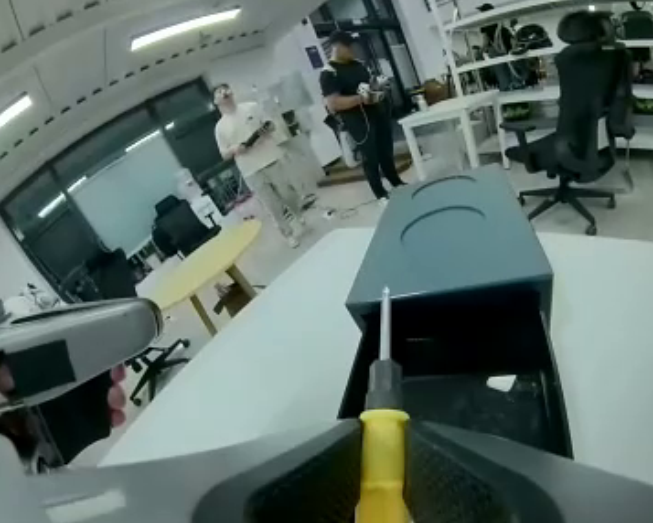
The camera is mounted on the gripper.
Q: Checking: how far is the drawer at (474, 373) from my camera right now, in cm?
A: 18.3 centimetres
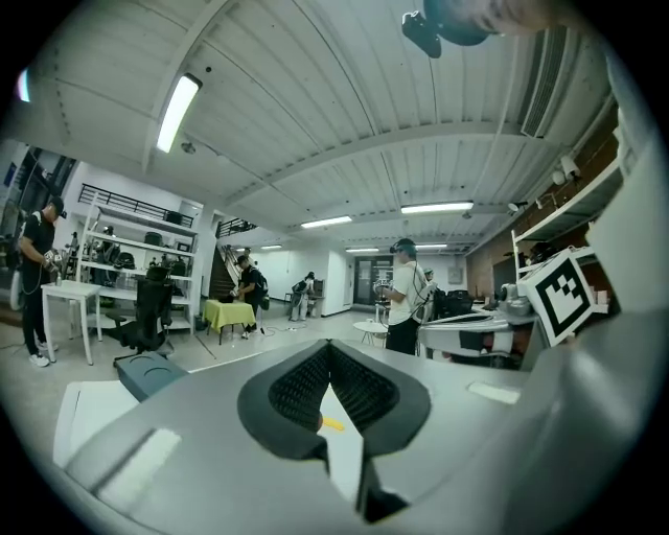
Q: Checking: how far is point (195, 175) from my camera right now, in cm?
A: 215.0 centimetres
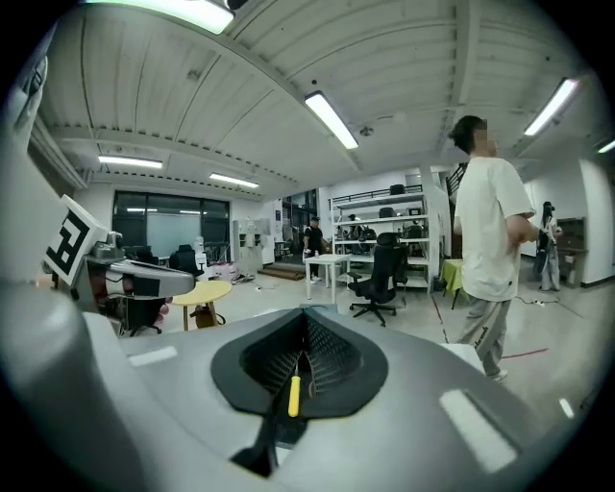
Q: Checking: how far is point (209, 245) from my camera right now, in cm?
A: 421.4 centimetres
